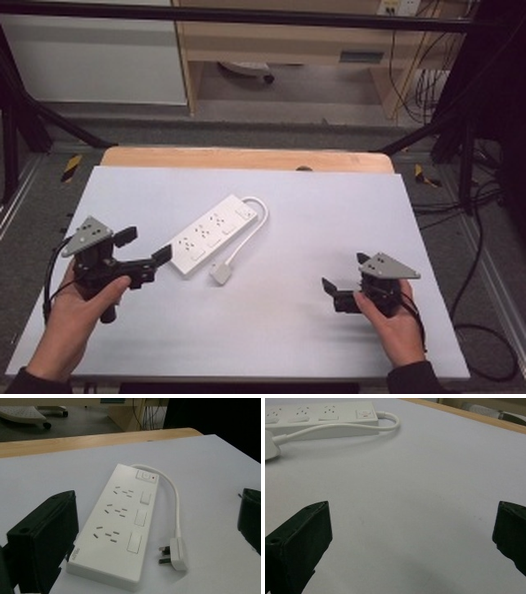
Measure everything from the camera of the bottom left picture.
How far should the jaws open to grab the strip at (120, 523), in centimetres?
8.4cm or so.
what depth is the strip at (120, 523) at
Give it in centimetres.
Looks like 26.7cm.
